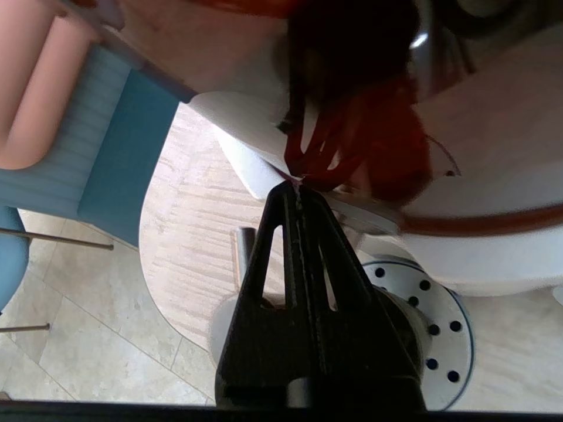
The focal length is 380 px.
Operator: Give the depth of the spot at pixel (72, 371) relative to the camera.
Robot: 160.2 cm
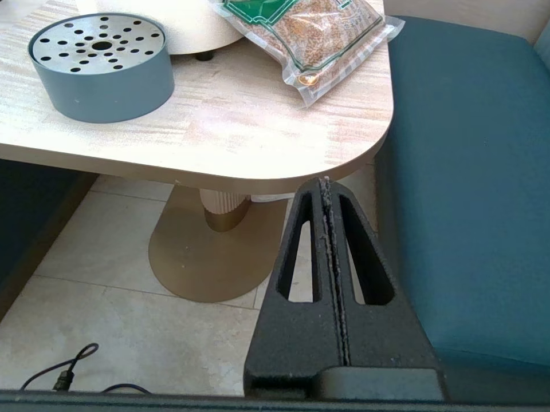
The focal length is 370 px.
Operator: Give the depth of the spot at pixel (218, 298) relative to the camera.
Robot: 98.3 cm
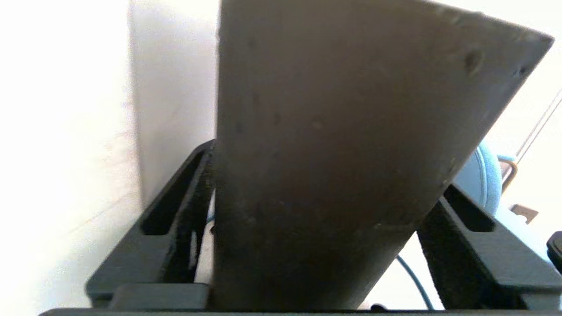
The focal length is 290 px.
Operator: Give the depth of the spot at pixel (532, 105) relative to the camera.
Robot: 102.8 cm
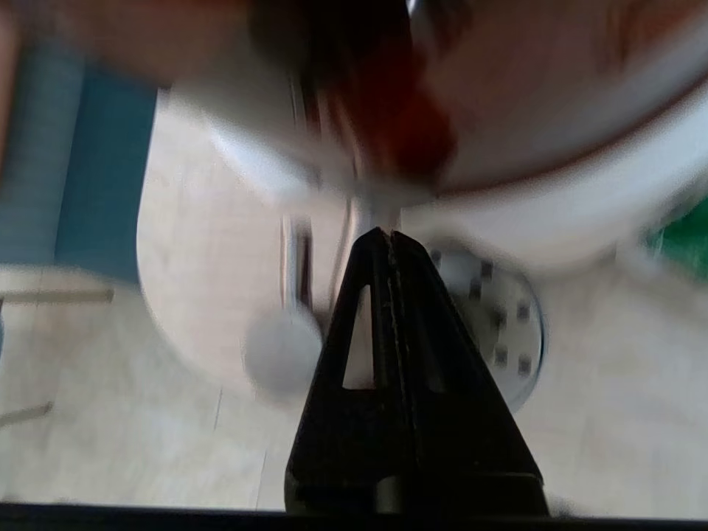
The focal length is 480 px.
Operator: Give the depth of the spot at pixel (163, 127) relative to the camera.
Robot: 47.7 cm
